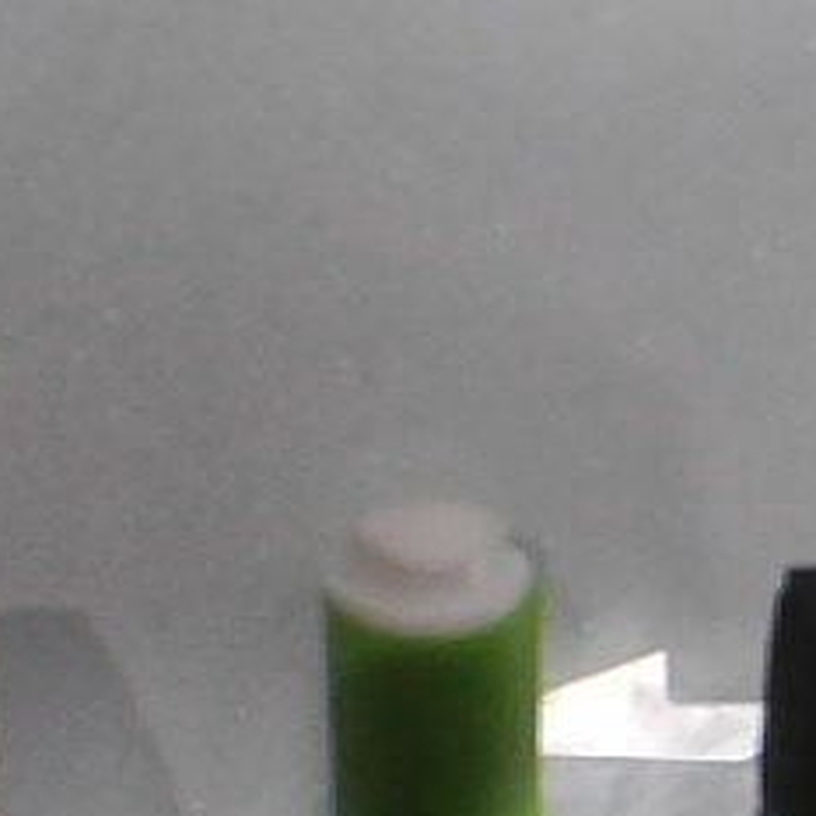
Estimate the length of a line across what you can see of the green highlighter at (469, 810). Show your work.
Real size ~ 1.6 cm
Edge pixels: (334, 810), (544, 810)
Size in pixels = 544 - 334 = 210 px
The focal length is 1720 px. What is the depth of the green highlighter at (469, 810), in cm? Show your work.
Distance from the camera = focal length * real size / size in pixels = 1720 * 1.6 / 210 = 13.1 cm
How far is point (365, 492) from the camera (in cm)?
12.8
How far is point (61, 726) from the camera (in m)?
0.131
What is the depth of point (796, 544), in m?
0.130
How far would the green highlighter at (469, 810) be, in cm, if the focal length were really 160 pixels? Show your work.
Distance from the camera = focal length * real size / size in pixels = 160 * 1.6 / 210 = 1.2 cm
